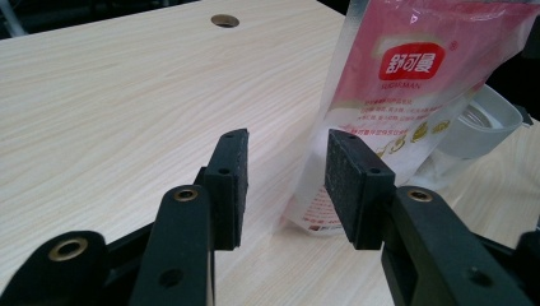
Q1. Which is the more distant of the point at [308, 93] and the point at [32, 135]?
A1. The point at [308, 93]

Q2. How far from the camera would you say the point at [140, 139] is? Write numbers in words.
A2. Twenty-eight centimetres

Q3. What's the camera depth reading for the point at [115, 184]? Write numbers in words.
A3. Twenty-five centimetres

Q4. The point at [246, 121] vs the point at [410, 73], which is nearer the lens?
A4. The point at [410, 73]

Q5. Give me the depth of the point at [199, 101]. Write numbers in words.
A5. Thirty-four centimetres

